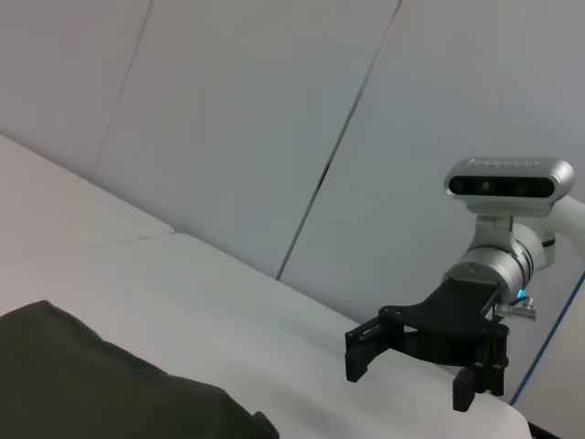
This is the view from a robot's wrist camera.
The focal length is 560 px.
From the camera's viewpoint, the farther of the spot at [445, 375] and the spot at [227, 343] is the spot at [445, 375].
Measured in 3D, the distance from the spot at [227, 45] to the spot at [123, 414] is 64.8 cm.
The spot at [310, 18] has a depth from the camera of 86.0 cm.
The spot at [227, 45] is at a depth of 90.0 cm.
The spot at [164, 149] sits 94.5 cm from the camera.
